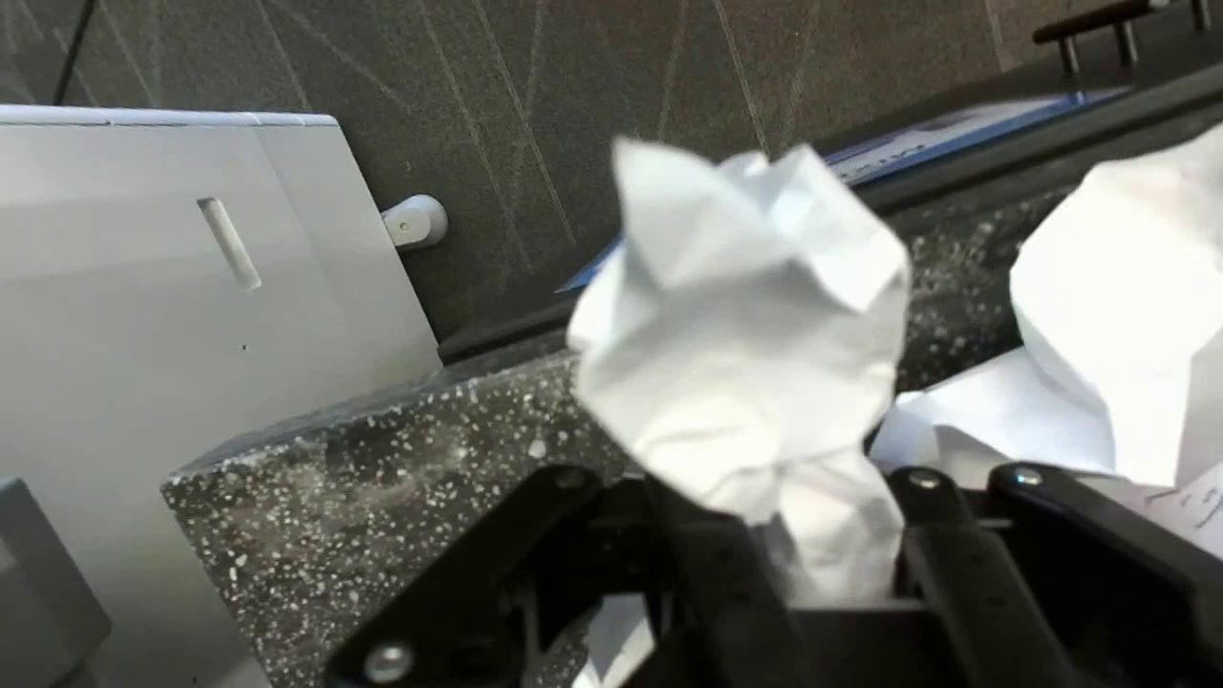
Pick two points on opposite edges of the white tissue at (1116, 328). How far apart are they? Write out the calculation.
Real size ≈ 6.4 cm
Edges: (1116, 161), (1116, 472)
Size in pixels = 472 - 161 = 311 px
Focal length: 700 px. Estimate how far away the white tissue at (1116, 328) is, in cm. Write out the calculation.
Depth = focal length × real size / size in pixels = 700 × 6.4 / 311 = 14.4 cm
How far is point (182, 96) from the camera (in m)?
1.101
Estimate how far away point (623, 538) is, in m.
0.118
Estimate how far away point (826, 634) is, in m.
0.086
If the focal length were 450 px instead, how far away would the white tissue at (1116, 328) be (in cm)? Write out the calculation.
Depth = focal length × real size / size in pixels = 450 × 6.4 / 311 = 9.3 cm
